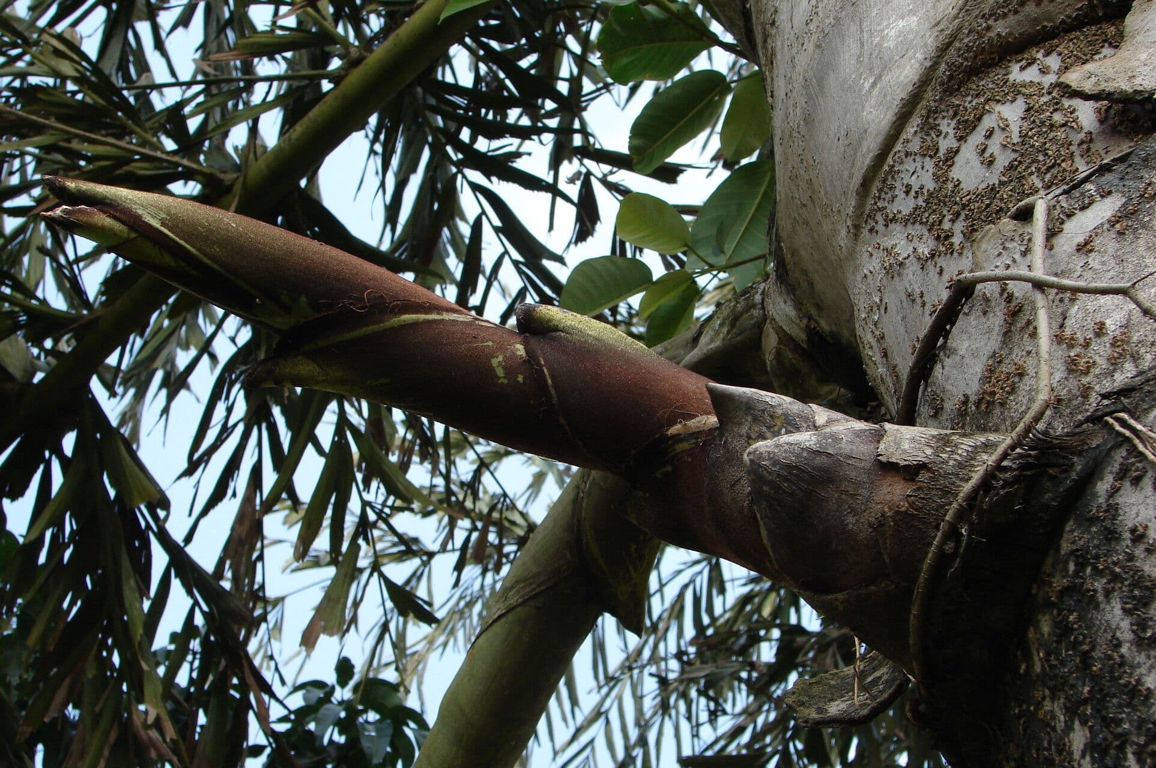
The z-distance from the camera to the branching stem is ninety-four centimetres.
Measured from the camera, the spot at pixel 938,374 is one hundred ten centimetres away.
Of the spot at pixel 1142,448 and the pointed bud tip at 88,224, the camera is farther from the pointed bud tip at 88,224.
The range offset of the spot at pixel 590,420 beyond the spot at pixel 1082,336 is seventeen centimetres.
